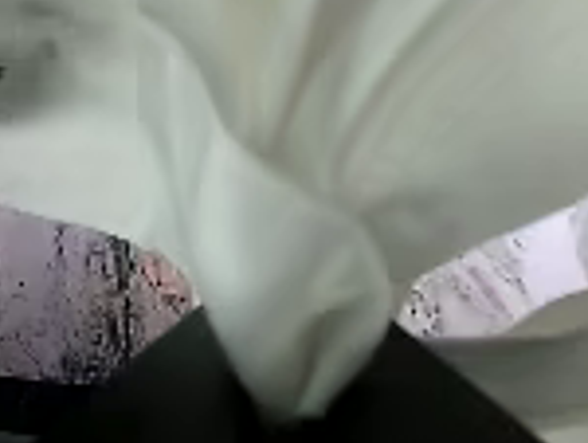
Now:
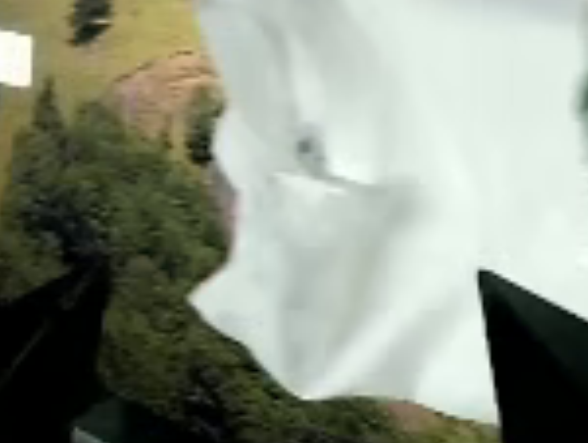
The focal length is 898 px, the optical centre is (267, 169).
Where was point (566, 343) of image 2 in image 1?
on the gripper
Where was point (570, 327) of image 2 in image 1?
on the gripper
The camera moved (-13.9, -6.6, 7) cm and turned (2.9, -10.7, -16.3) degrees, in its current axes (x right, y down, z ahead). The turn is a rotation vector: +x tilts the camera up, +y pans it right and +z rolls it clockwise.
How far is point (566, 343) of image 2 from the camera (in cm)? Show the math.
Match in image 1: it moves with the camera, so can't triangulate
Depth by eye ≈ 13.1 cm
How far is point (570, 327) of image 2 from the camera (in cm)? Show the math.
Match in image 1: it moves with the camera, so can't triangulate
Depth by eye ≈ 13.8 cm
